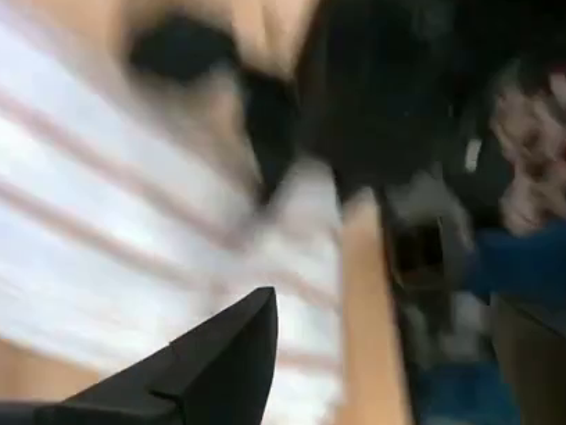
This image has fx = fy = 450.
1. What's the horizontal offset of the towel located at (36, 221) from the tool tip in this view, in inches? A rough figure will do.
5 inches left, more or less.
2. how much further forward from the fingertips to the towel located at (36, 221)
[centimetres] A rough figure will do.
Approx. 8 centimetres.
